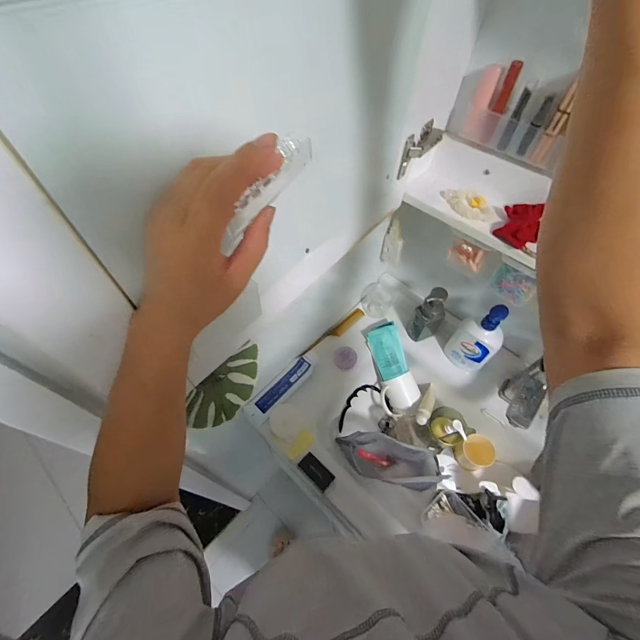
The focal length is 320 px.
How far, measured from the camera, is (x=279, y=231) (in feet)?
1.181

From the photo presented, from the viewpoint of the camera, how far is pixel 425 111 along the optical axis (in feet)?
1.487

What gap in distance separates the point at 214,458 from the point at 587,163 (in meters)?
1.480

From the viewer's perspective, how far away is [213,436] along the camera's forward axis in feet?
4.441

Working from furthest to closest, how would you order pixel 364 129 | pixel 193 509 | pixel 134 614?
pixel 193 509, pixel 364 129, pixel 134 614

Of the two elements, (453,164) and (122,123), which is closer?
(122,123)

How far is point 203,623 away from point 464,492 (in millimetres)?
666

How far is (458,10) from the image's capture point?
38.0 cm

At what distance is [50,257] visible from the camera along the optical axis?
0.182 metres

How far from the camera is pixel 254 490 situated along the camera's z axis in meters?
1.413

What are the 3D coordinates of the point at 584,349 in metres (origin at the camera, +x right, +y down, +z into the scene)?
(0.184, 0.021, 0.224)

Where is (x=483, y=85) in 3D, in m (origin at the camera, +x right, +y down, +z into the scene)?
(0.234, -0.334, 0.459)

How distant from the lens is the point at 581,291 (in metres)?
0.214

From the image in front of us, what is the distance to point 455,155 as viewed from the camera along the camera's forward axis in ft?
1.777

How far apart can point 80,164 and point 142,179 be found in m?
0.028

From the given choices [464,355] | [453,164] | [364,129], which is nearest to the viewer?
[364,129]

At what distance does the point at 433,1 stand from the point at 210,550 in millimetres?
1757

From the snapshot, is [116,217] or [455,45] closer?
[116,217]

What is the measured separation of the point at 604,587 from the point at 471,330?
0.537m

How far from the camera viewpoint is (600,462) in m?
0.193

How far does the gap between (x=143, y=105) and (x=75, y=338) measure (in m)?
0.151

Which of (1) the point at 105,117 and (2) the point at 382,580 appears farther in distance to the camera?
(2) the point at 382,580

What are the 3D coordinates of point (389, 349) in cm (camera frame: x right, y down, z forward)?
(16.9, 7.2, 78.0)
